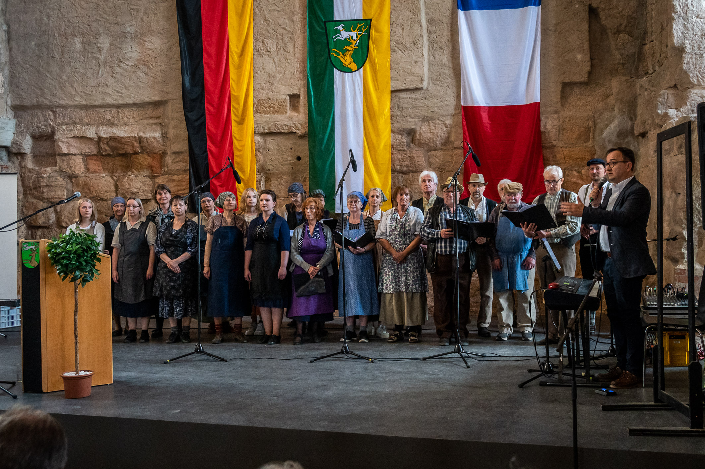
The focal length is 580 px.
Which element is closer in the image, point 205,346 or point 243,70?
point 205,346

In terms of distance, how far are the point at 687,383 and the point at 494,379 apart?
4.00 ft

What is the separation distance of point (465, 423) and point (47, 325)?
9.17ft

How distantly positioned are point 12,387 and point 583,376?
3924mm

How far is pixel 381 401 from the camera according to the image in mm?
3396

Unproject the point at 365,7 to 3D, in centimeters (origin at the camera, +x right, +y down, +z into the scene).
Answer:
(16, -290, 736)

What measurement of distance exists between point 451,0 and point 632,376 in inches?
211

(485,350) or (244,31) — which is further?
(244,31)

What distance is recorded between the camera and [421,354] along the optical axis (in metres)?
4.88

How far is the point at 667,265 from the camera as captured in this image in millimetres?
5629

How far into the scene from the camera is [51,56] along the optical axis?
8.36 meters

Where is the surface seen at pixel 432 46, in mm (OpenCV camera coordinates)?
(1023, -2416, 7395)

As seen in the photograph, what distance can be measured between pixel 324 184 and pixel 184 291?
2.43m

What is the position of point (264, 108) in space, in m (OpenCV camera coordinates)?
(-1.19, -1.71, 7.80)

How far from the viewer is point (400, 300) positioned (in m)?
5.58

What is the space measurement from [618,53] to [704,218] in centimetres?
477

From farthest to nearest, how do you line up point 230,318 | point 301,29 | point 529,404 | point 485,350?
point 301,29 > point 230,318 > point 485,350 > point 529,404

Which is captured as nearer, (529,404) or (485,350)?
(529,404)

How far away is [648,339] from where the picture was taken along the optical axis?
4.16 metres

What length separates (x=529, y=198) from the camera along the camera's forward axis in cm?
688

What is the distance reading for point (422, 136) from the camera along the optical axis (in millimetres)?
7445

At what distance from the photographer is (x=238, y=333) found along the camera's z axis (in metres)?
6.03

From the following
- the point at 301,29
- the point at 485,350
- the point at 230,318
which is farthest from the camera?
the point at 301,29
